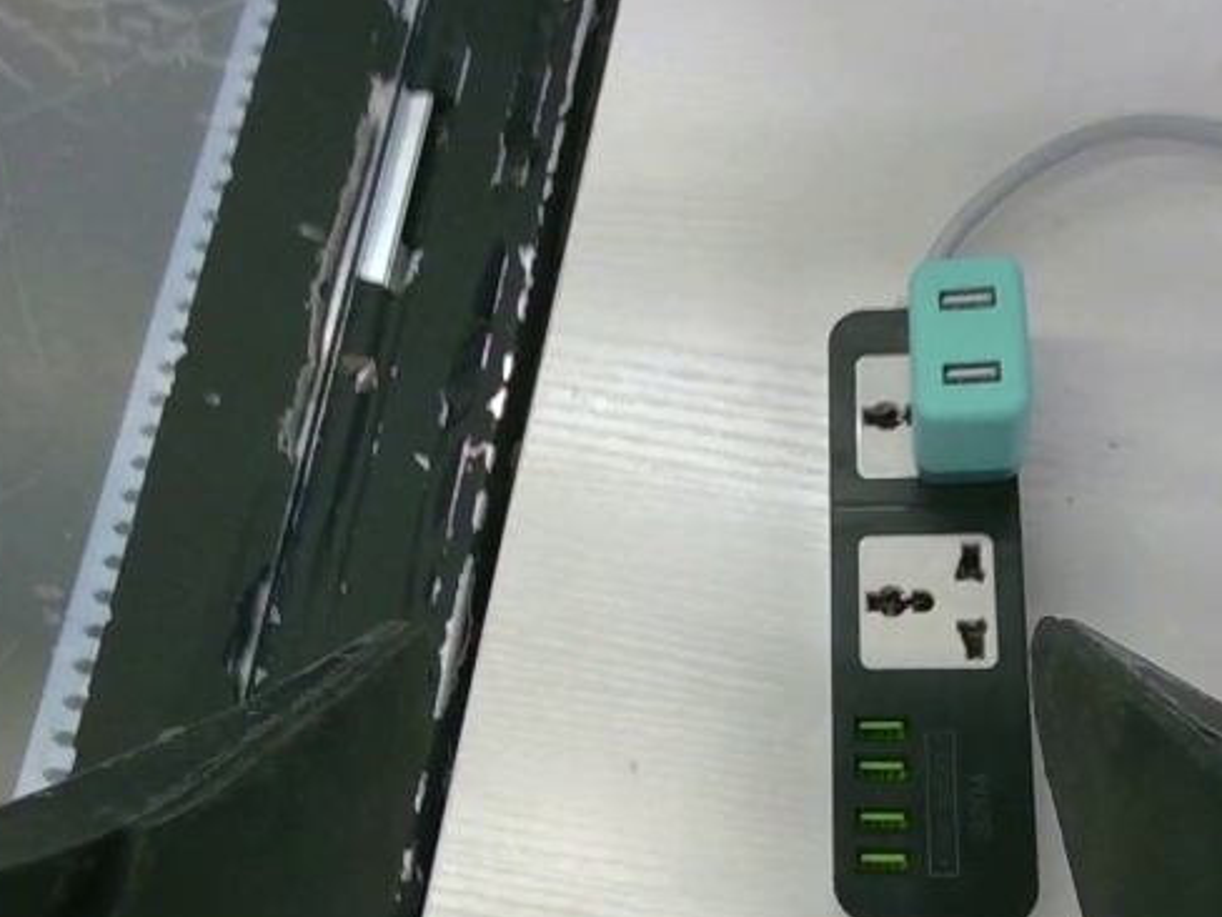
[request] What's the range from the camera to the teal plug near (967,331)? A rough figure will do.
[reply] 24 centimetres
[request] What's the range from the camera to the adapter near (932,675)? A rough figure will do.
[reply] 27 centimetres
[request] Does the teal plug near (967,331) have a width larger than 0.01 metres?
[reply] Yes
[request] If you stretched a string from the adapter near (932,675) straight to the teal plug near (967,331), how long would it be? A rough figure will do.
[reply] 9 centimetres
